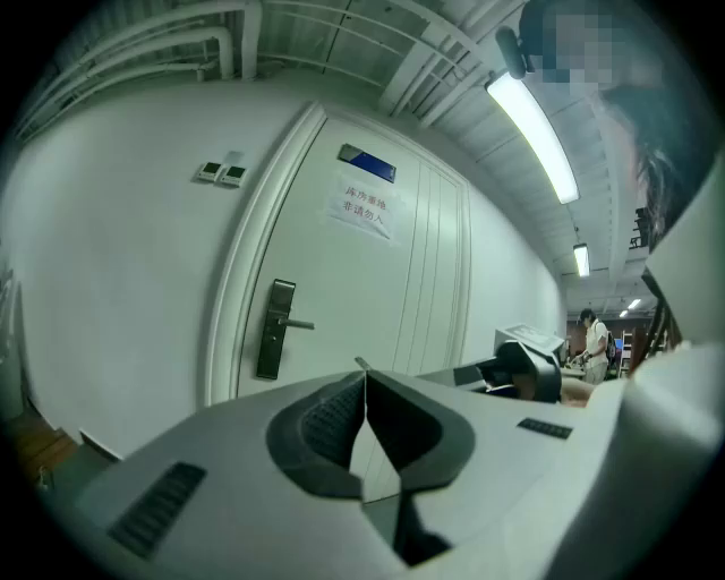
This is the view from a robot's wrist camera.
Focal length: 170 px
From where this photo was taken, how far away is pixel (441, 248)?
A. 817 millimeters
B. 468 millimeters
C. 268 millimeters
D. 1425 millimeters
A.
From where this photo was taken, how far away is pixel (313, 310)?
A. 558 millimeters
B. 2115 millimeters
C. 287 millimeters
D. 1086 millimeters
A.
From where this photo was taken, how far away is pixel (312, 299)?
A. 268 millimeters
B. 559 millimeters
B.
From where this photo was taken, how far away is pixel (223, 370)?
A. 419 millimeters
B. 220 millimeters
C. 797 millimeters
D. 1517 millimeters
A.
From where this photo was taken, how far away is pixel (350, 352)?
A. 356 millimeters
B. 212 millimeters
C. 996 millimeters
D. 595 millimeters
D.
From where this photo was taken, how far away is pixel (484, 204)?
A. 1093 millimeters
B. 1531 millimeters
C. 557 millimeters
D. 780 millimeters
A.
